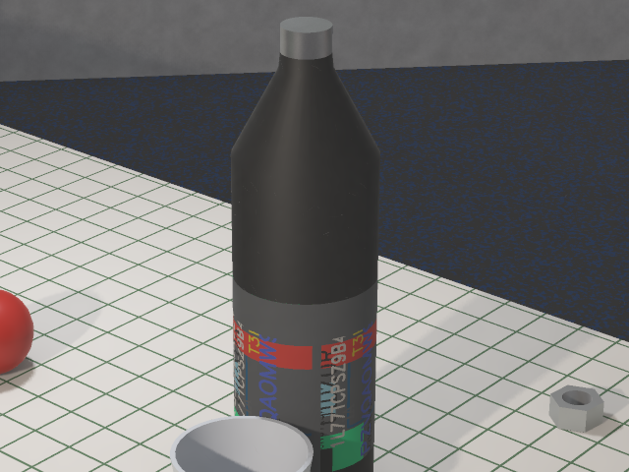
In terms of depth, which comes first from the camera: the spot at pixel (403, 114) or the nut at (576, 408)?
[1] the spot at pixel (403, 114)
[2] the nut at (576, 408)
[2]

Could you estimate how far the spot at pixel (381, 393) is from the camera?
[1] 0.76 m
[2] 1.29 m
[2]

Depth estimate for the bottle at (307, 255), please.
[1] 1.06 m
[2] 0.25 m
[3] 0.12 m
[4] 0.51 m
[1]

How far apart, point to point, are the bottle at (307, 255) and the nut at (576, 408)?
[1] 0.28 m
[2] 0.13 m
[1]

What's the z-distance of the spot at pixel (94, 115) from the camera?
[1] 4.42 m
[2] 0.67 m
[3] 1.25 m
[4] 2.35 m
[1]

Compute the depth of the spot at pixel (522, 291) in camera coordinates.
[1] 7.33 m
[2] 3.56 m
[2]

in the picture how much farther away the spot at pixel (385, 345) is than the spot at pixel (364, 312)
[1] 0.58 m
[2] 0.85 m
[3] 0.39 m
[4] 0.27 m
[4]

